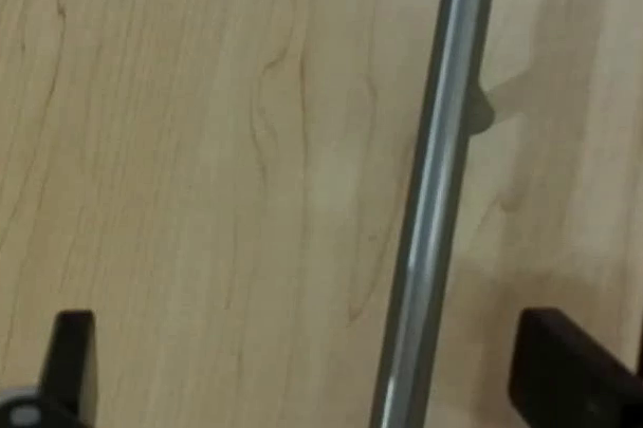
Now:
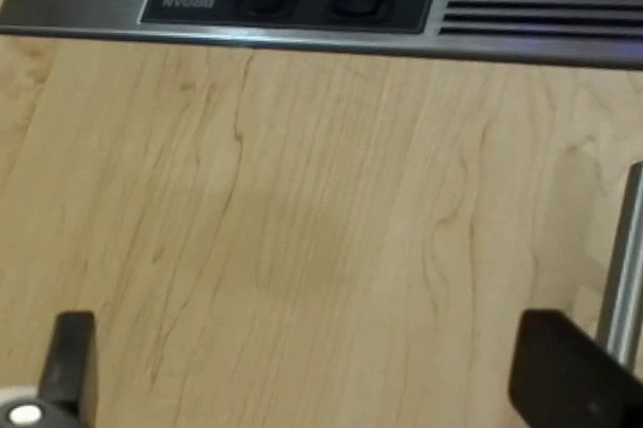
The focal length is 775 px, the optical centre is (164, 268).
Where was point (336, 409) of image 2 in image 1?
[164, 307]
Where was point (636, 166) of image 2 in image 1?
out of view
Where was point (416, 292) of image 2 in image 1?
[243, 155]
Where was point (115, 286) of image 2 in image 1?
out of view
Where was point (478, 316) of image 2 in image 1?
[310, 172]
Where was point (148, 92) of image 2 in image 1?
out of view
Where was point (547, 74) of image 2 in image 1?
out of view
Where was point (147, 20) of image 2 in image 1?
out of view
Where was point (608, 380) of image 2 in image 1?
on the gripper
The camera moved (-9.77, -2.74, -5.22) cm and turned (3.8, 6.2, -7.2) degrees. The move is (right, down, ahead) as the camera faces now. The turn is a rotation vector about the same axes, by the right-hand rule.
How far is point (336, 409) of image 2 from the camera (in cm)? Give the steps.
In image 1: (164, 307)
Lens distortion: small
Without the rotation = (164, 307) rotated by (-3.8, -6.2, 7.2) degrees = (72, 353)
Shift in x = 72 - 336 = -264 px
Pixels from centre = 72 - 164 = -92 px
Depth = (focal length · move right - pixels from centre · move ahead) / shift = (775 · (-9.77) - (-92) · (-5.22)) / (-264) = (-7571.75 - 480.24) / (-264) = -8051.99 / (-264) = 30.5 cm
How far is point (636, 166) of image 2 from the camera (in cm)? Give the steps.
In image 1: out of view, so can't triangulate
Depth ≈ 26.2 cm
